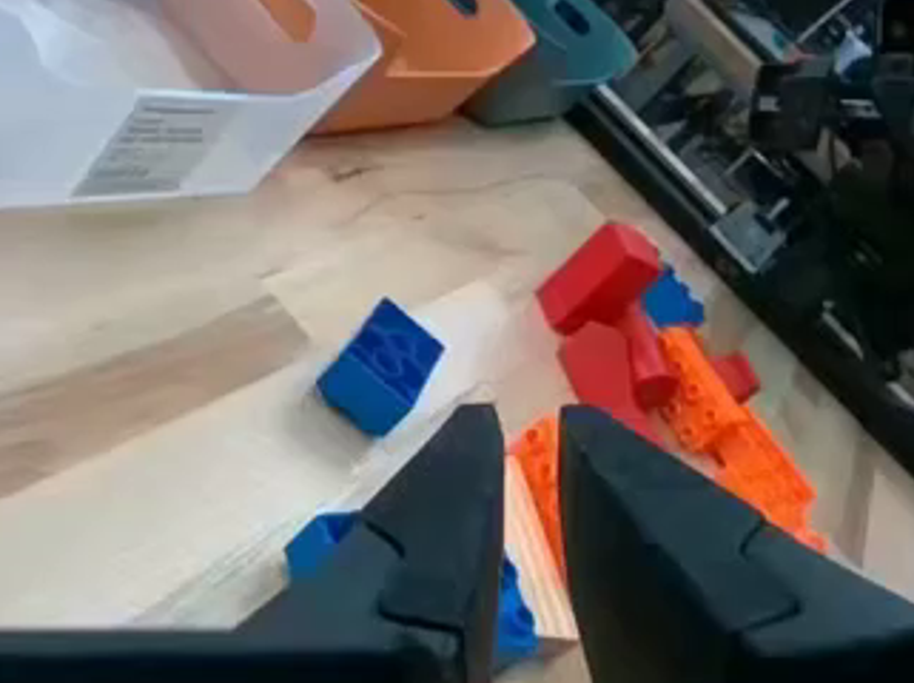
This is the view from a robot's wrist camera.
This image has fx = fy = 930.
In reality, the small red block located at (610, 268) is 39 mm wide.
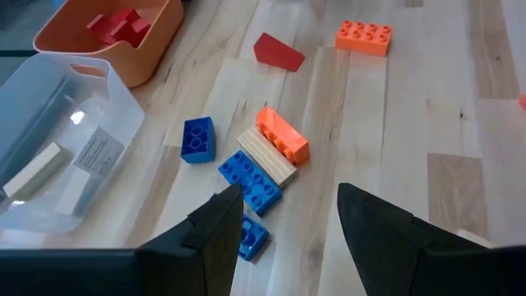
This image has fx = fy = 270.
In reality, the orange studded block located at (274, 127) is 26 mm wide.
